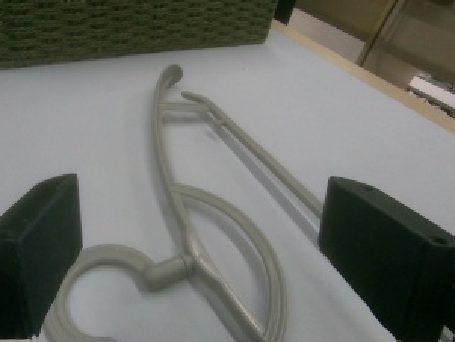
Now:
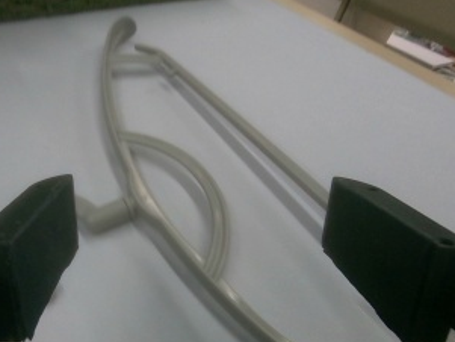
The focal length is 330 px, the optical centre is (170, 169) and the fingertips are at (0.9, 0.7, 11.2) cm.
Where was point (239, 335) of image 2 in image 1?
out of view
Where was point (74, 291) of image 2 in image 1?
out of view
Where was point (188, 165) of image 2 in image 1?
[240, 222]
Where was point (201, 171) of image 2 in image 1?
[254, 229]
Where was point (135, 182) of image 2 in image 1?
[188, 236]
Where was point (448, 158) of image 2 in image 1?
out of view
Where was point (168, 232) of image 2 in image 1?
[223, 291]
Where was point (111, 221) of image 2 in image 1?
[168, 279]
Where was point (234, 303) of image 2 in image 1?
out of view
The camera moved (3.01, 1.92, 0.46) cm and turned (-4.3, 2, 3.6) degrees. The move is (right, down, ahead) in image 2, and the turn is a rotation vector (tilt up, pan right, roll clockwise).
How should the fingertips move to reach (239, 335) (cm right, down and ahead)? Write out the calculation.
In image 1: out of view, so can't triangulate
Depth ≈ 15.7 cm
Right of the camera = (x - centre x) × depth / focal length = (239 - 170) × 15.7 / 330 = 3.3 cm
Down from the camera = (y - centre y) × depth / focal length = (335 - 169) × 15.7 / 330 = 7.9 cm
Offset = (right, down, depth) - fingertips = (3.3, 7.9, 15.7) - (0.9, 0.7, 11.2) = (2.4, 7.2, 4.5) cm
Would the fingertips close on that exact spot? no
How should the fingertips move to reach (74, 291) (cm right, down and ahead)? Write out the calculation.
In image 1: out of view, so can't triangulate
Depth ≈ 16.3 cm
Right of the camera = (x - centre x) × depth / focal length = (74 - 170) × 16.3 / 330 = -4.7 cm
Down from the camera = (y - centre y) × depth / focal length = (291 - 169) × 16.3 / 330 = 6.0 cm
Offset = (right, down, depth) - fingertips = (-4.7, 6.0, 16.3) - (0.9, 0.7, 11.2) = (-5.6, 5.3, 5.1) cm
Would the fingertips close on that exact spot? no
